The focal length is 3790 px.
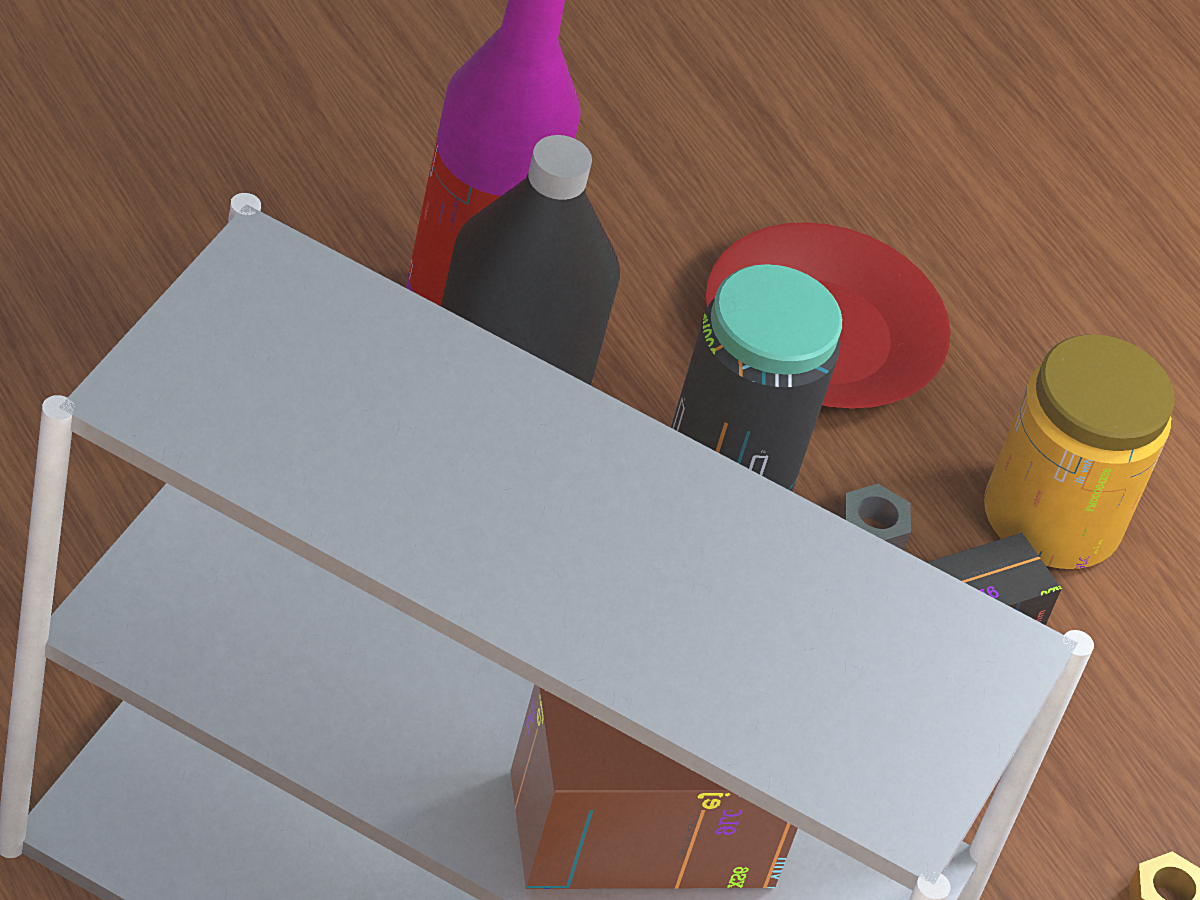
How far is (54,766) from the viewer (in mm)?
1992

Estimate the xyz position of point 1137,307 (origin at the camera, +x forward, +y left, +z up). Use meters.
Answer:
(2.362, -0.335, 0.089)

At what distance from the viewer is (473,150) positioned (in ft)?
6.870

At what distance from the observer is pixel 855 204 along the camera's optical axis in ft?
7.796

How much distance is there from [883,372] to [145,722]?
0.528 metres

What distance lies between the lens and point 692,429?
213.5cm

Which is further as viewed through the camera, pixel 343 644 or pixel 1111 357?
pixel 1111 357

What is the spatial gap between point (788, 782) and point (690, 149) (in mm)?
820

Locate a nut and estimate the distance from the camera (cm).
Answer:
(880,511), 220.1 cm

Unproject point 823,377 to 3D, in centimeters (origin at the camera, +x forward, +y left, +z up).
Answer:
(209.4, -12.4, 4.0)

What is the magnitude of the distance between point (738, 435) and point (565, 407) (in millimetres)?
375

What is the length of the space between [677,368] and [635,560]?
1.865 feet

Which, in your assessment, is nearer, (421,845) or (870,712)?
(870,712)

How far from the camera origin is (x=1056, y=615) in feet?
7.169

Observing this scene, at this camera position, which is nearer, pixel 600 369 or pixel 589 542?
pixel 589 542

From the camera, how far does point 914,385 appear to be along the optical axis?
2257mm

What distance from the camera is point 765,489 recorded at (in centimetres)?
174.0

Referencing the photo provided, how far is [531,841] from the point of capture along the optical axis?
1.766 m
